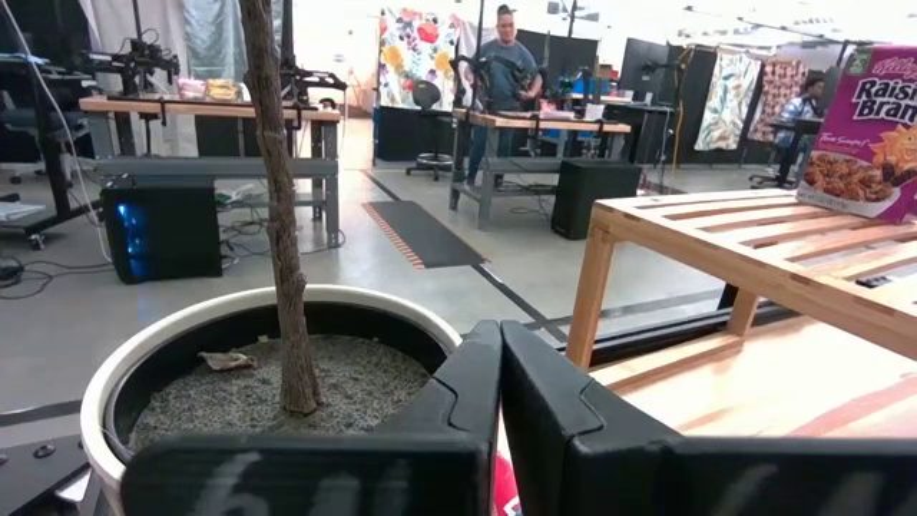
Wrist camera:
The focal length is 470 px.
Query: Still short of the box @ <861, 166> after the jaws advance 10 centimeters straight ahead?
Result: Yes
Query: Tell me whether the white pot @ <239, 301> is left or right of the end effector.
Result: Left
Query: Report the depth value at the white pot.
Result: Around 30.1 centimeters
Query: Lateral shift needed to align the end effector with the box @ <861, 166>?
Result: Right by 27.9 centimeters
Query: how far up or down should you move the gripper, in its own frame, to line up on the box @ <861, 166>?
Result: Up by 0.7 centimeters
